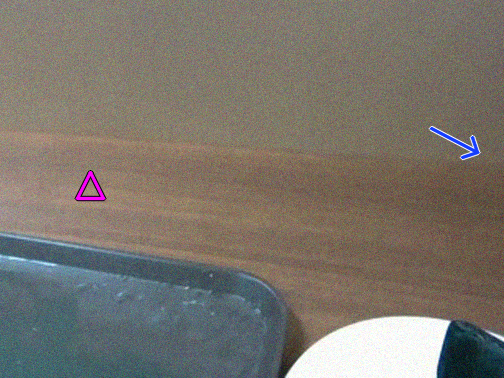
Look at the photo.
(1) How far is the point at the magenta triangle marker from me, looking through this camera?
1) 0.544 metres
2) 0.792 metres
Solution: 1
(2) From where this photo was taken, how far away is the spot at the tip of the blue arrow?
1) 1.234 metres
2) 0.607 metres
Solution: 2
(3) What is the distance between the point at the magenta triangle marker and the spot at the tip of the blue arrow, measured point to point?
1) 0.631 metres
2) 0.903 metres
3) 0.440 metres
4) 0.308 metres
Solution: 3
